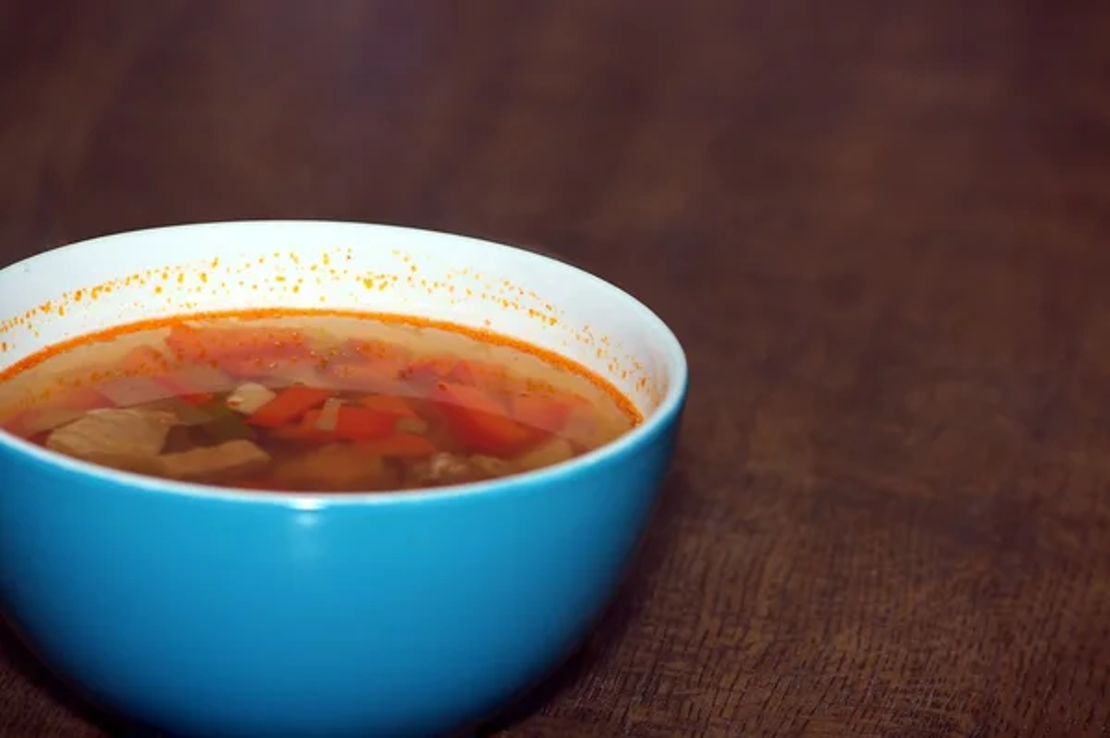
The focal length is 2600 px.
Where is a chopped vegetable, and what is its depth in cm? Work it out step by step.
Pixel: (113, 435)
Endpoints: (47, 442), (172, 424)
Apparent size = √((172 − 47)² + (442 − 424)²) = 126 px
Physical size ≈ 2.4 cm
Distance from the camera = focal length × physical size / apparent size = 2600 × 2.4 / 126 = 49.5 cm
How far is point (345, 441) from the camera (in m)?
0.495
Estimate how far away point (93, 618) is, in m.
0.451
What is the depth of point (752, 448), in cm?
63.1
